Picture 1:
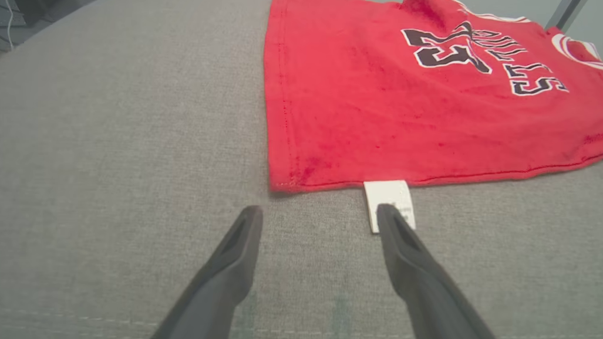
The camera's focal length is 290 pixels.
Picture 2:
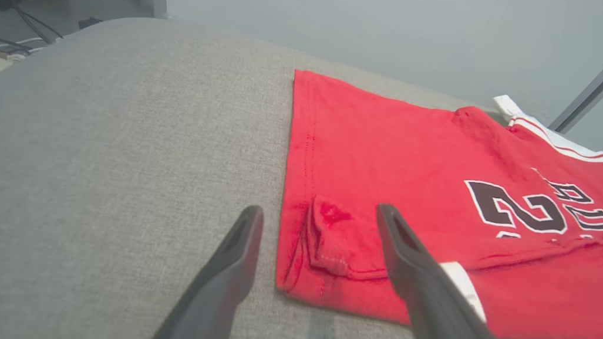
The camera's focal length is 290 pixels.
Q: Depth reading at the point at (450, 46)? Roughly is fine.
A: 60 centimeters
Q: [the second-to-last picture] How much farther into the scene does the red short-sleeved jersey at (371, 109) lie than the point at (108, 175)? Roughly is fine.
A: 4 centimeters
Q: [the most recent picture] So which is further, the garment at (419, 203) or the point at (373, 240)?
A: the garment at (419, 203)
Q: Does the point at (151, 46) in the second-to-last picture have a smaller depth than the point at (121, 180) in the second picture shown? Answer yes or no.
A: no
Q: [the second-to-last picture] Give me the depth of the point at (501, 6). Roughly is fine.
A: 68 centimeters
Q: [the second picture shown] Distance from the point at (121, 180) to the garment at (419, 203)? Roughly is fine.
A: 18 centimeters
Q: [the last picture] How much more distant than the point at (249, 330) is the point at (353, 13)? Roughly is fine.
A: 47 centimeters
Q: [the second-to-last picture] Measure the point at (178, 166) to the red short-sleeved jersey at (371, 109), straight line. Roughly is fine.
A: 13 centimeters
